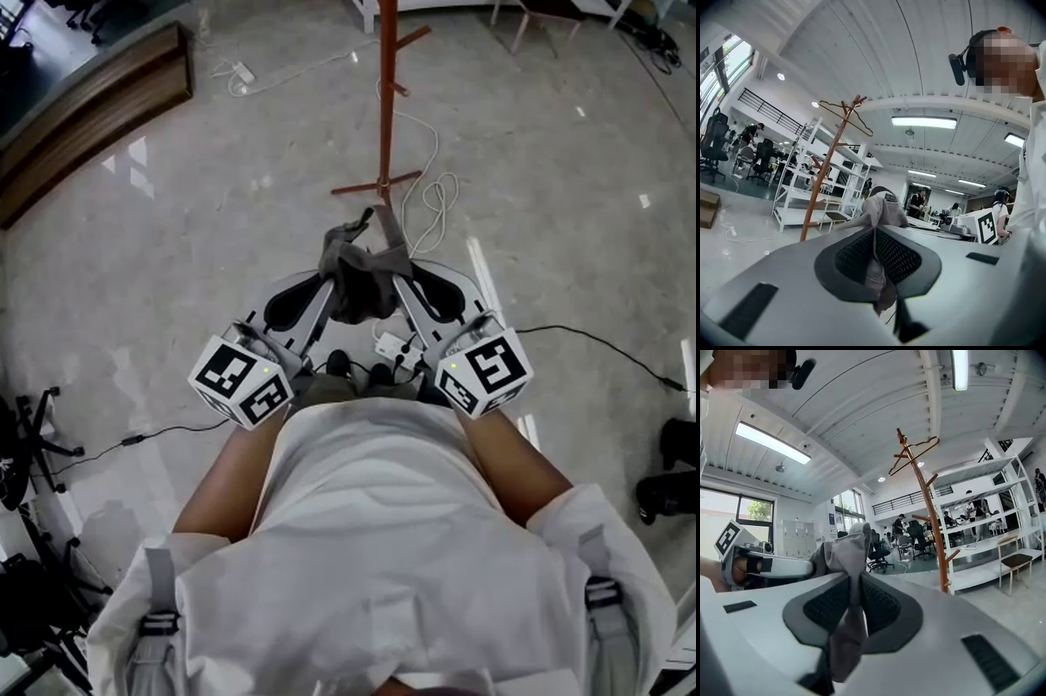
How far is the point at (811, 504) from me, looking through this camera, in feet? roughly 11.1 feet
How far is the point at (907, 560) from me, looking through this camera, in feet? roughly 10.2 feet
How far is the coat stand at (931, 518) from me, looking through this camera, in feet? roughly 1.7 feet
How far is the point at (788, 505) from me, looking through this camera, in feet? roughly 8.5 feet
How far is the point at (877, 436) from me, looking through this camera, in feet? roughly 5.6 feet
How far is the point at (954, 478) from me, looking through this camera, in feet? roughly 5.4 feet
